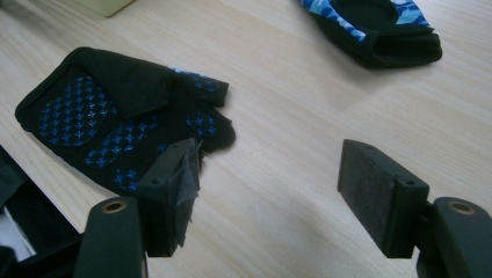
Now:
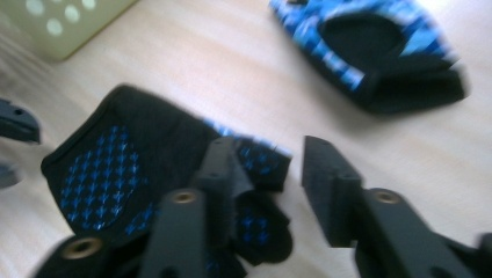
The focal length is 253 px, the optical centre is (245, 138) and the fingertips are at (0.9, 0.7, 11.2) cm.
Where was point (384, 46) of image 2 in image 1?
[382, 19]
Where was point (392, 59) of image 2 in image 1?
[389, 26]
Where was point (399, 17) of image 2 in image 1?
out of view
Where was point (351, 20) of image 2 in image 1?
out of view
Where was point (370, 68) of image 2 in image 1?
[372, 30]
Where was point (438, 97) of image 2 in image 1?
[418, 58]
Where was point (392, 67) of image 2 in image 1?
[389, 31]
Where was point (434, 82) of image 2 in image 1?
[419, 44]
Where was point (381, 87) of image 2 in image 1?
[379, 43]
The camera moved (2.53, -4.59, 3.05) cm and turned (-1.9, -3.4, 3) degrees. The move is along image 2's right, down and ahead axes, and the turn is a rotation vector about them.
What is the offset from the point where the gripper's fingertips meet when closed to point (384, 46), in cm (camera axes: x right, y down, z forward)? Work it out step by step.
In image 1: (382, 19)
Lens distortion: small
Corrected for the turn = (382, 19) rotated by (1.9, 3.4, -3) degrees = (398, -4)
Disparity in y = -4 - 46 = -50 px
Pixels from centre = -4 - 138 = -142 px
Depth = (focal length * move down - pixels from centre * move ahead) / disparity = (253 * (-4.59) - (-142) * 3.05) / (-50) = (-1161.27 - (-433.1)) / (-50) = -728.17 / (-50) = 14.6 cm
Right of the camera = (x - centre x) * depth / focal length = (384 - 245) * 14.6 / 253 = 8.0 cm
Down from the camera = (y - centre y) * depth / focal length = (46 - 138) * 14.6 / 253 = -5.3 cm
Offset = (right, down, depth) - fingertips = (8.0, -5.3, 14.6) - (0.9, 0.7, 11.2) = (7.1, -6.0, 3.4) cm
Between the fingers? no
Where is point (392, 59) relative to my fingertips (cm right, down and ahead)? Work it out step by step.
In image 1: (389, 26)
Lens distortion: small
Corrected for the turn = (389, 26) rotated by (1.9, 3.4, -3) degrees = (405, 3)
Disparity in y = 3 - 59 = -56 px
Pixels from centre = 3 - 138 = -135 px
Depth = (focal length * move down - pixels from centre * move ahead) / disparity = (253 * (-4.59) - (-135) * 3.05) / (-56) = (-1161.27 - (-411.75)) / (-56) = -749.52 / (-56) = 13.4 cm
Right of the camera = (x - centre x) * depth / focal length = (392 - 245) * 13.4 / 253 = 7.8 cm
Down from the camera = (y - centre y) * depth / focal length = (59 - 138) * 13.4 / 253 = -4.2 cm
Offset = (right, down, depth) - fingertips = (7.8, -4.2, 13.4) - (0.9, 0.7, 11.2) = (6.9, -4.9, 2.2) cm
Between the fingers? no
